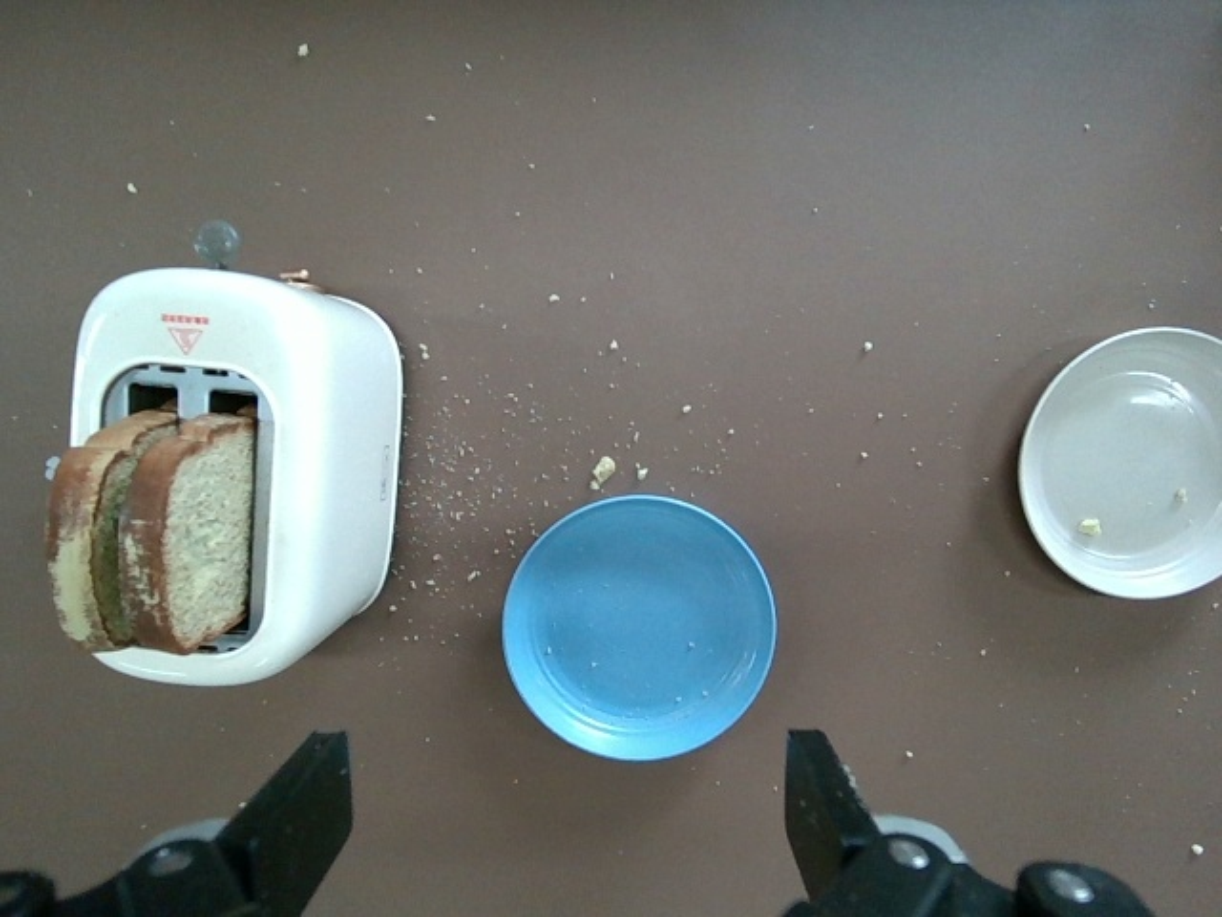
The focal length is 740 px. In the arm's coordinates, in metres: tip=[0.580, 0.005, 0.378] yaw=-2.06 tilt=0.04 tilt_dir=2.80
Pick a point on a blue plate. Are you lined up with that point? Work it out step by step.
Blue plate: at (638, 606)
Where the gripper would land: (601, 486)
Error right in the image ≈ 0.026 m
Error up in the image ≈ -0.089 m
Image right, in the arm's axes = (cos(yaw), sin(yaw)) = (cos(-2.06), sin(-2.06)) = (-0.470, -0.883)
Image up, in the arm's axes = (-sin(yaw), cos(yaw)) = (0.883, -0.470)
Move = error right * image right + error up * image up = 0.026 * (-0.470, -0.883) + (-0.089) * (0.883, -0.470) = (-0.091, 0.019) m
Goal = tip + move = (0.580, 0.005) + (-0.091, 0.019) = (0.489, 0.024) m
Length of the move = sqrt((-0.091)^2 + 0.019^2) = 0.093 m
Lined up (within 0.02 m)? 0.093 >= 0.02, so no
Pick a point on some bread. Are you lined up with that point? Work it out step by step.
Bread: at (90, 482)
Where the gripper would land: (601, 486)
Error right in the image ≈ -0.215 m
Error up in the image ≈ 0.041 m
Image right, in the arm's axes = (cos(yaw), sin(yaw)) = (cos(-2.06), sin(-2.06)) = (-0.470, -0.883)
Image up, in the arm's axes = (-sin(yaw), cos(yaw)) = (0.883, -0.470)
Move = error right * image right + error up * image up = -0.215 * (-0.470, -0.883) + 0.041 * (0.883, -0.470) = (0.137, 0.171) m
Goal = tip + move = (0.580, 0.005) + (0.137, 0.171) = (0.717, 0.176) m
Length of the move = sqrt(0.137^2 + 0.171^2) = 0.219 m
Lined up (within 0.02 m)? 0.219 >= 0.02, so no
